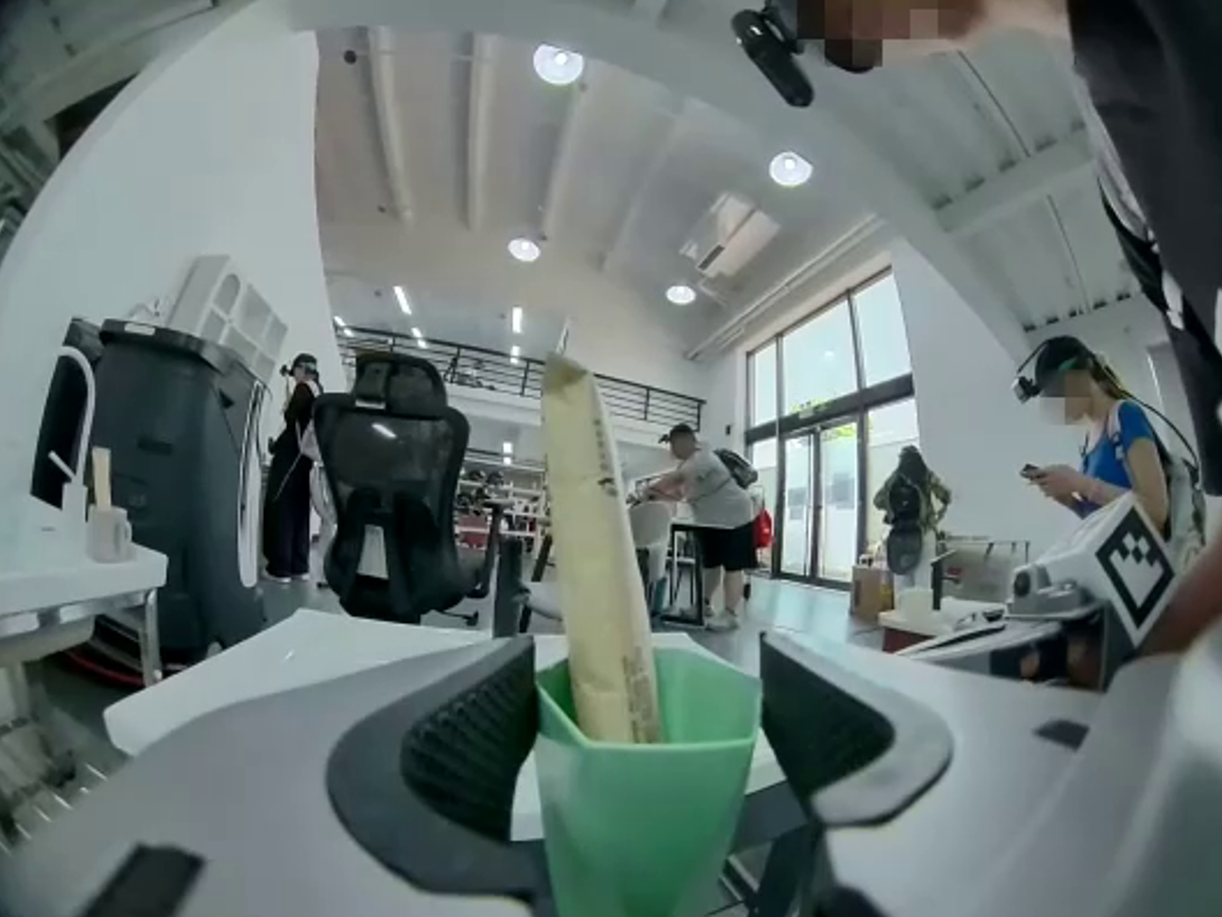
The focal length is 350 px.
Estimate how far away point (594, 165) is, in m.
4.032
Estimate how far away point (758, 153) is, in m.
3.464
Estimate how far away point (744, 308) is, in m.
5.651
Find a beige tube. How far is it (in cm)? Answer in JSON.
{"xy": [597, 573], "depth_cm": 10.9}
